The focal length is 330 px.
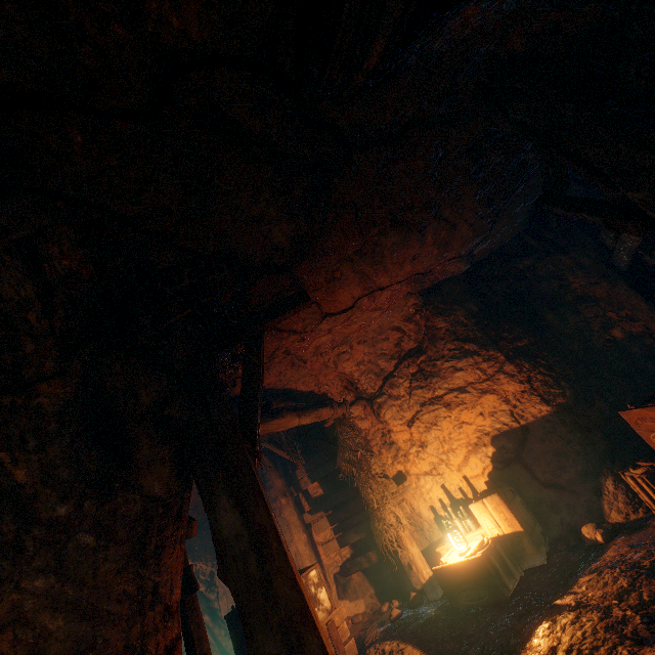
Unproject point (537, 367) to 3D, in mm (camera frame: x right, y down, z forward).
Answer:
(3627, 697, 5648)

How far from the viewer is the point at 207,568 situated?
10.3m

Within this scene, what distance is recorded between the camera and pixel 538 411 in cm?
560

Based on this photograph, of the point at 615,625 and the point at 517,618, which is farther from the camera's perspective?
the point at 517,618

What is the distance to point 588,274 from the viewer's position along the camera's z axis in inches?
219

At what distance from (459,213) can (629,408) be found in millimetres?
3475

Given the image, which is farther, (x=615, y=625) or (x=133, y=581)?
(x=615, y=625)

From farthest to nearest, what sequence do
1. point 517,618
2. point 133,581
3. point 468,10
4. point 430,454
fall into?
point 430,454, point 517,618, point 133,581, point 468,10

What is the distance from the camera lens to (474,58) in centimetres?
283

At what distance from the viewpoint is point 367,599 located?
23.4 ft

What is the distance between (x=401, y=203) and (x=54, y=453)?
3921mm

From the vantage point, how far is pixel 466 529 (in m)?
5.84

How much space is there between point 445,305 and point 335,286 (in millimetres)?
2812

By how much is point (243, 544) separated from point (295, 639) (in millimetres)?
719

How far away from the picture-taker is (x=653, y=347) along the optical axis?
5016mm

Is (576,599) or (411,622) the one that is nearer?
(576,599)

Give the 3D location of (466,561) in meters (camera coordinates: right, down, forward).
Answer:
(2.10, 3.53, 4.95)

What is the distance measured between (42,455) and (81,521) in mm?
553

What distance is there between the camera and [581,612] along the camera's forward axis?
3311 mm

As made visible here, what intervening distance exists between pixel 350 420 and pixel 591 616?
4.86m

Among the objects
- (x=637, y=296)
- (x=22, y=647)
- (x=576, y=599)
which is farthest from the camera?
(x=637, y=296)

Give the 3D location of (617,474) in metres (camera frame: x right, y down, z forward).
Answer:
(4.25, 2.15, 4.79)

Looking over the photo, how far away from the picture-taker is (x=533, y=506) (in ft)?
18.7
